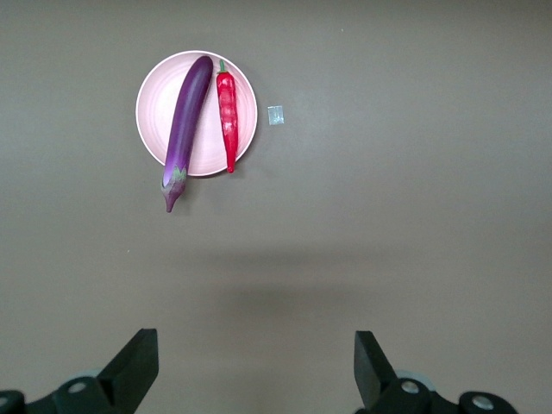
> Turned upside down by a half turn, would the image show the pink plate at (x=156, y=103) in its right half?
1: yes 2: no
1: yes
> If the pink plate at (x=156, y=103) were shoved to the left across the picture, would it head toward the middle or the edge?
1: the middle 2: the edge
2: the edge
